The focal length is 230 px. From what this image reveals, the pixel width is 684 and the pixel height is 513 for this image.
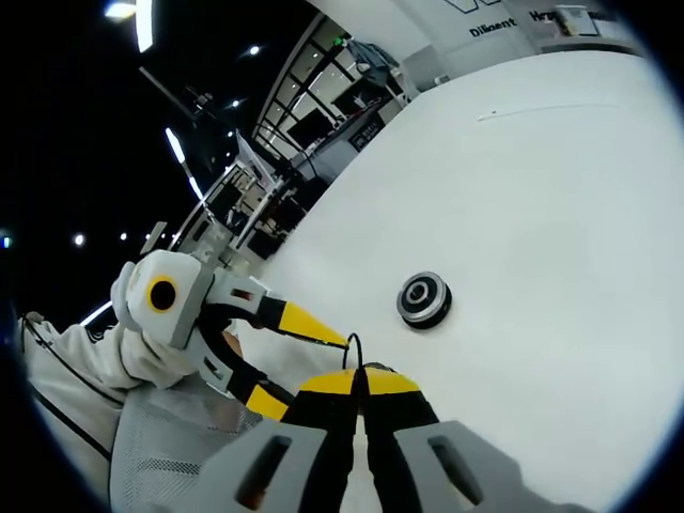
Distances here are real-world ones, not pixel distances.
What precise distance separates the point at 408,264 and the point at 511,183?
5.51 inches

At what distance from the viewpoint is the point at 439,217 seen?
0.228m

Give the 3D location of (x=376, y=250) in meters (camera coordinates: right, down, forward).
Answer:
(0.028, -0.014, 0.275)

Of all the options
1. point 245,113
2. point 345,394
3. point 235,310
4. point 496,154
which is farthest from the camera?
point 245,113

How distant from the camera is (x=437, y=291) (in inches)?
6.07

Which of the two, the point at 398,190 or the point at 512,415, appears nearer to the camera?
the point at 512,415

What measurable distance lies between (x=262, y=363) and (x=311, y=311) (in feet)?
0.392

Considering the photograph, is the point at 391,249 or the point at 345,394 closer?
the point at 345,394

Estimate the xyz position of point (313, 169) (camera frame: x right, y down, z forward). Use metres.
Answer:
(-0.450, -1.042, 2.357)

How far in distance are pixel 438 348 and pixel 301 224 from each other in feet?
1.706

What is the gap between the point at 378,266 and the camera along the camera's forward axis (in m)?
0.251

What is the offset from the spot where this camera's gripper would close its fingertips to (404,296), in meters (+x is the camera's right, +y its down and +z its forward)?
(0.036, -0.035, 0.047)

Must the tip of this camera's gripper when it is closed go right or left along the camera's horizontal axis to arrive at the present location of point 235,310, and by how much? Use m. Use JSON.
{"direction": "left", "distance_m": 0.095}

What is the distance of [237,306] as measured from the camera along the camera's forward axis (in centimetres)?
15.0

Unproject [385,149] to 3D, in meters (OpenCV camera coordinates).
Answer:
(0.082, -0.295, 0.533)

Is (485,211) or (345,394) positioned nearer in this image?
(345,394)

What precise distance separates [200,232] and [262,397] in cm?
576.0

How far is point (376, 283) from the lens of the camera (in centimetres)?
23.6

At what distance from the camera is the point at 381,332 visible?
0.190 metres

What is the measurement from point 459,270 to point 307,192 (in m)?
2.823

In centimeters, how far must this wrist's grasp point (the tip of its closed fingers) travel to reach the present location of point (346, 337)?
9.1

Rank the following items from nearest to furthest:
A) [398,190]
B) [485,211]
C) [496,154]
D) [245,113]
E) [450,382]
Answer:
[450,382] < [485,211] < [496,154] < [398,190] < [245,113]

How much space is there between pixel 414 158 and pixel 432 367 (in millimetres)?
356

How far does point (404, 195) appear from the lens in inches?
12.27

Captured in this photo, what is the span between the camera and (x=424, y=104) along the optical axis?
626 millimetres

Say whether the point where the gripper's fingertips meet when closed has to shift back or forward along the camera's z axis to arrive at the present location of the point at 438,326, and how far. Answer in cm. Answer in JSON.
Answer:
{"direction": "forward", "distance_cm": 2.9}

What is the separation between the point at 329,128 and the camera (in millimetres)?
2505
